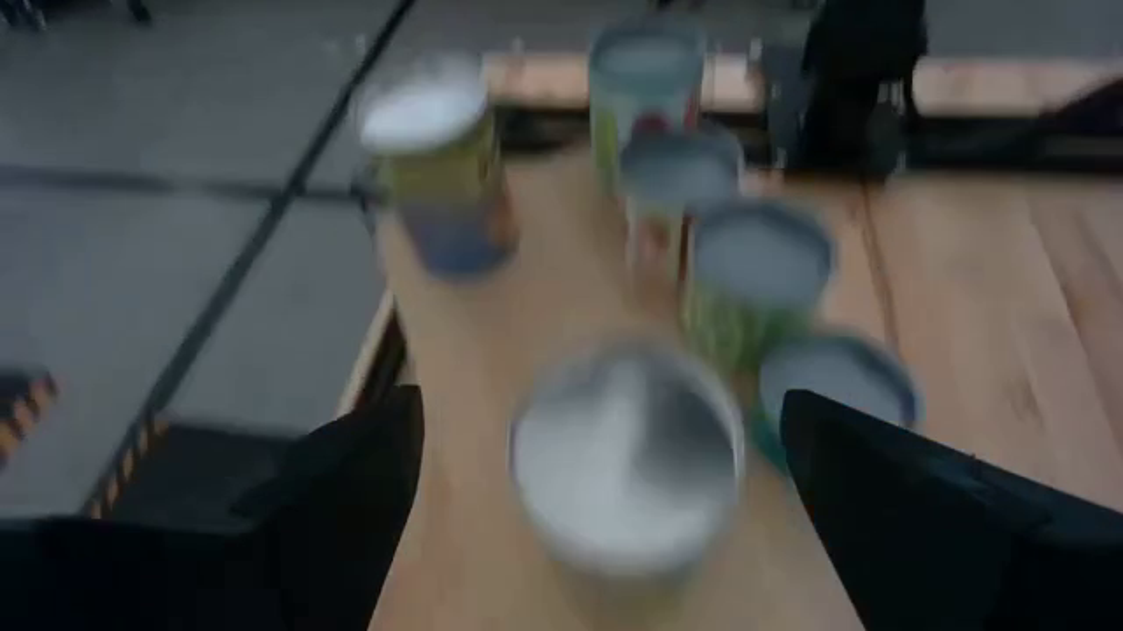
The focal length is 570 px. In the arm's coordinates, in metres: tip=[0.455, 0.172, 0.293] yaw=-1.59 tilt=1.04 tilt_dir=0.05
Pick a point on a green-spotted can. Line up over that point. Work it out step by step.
Green-spotted can: pixel (762, 246)
Spot straight below the gripper: (629, 523)
Gap right in the picture ≈ 0.067 m
Gap up in the picture ≈ 0.133 m
Picture right, in the arm's axes = (cos(yaw), sin(yaw)) = (cos(-1.59), sin(-1.59)) = (-0.019, -1.000)
Picture up, in the arm's axes = (-sin(yaw), cos(yaw)) = (1.000, -0.019)
Move = gap right × picture right + gap up × picture up = 0.067 × (-0.019, -1.000) + 0.133 × (1.000, -0.019) = (0.132, -0.070) m
Goal = tip + move = (0.455, 0.172) + (0.132, -0.070) = (0.587, 0.102) m
Length of the move = √(0.132² + (-0.070)²) = 0.149 m
Lined up before the move (within 0.02 m)? 0.149 ≥ 0.02, so no
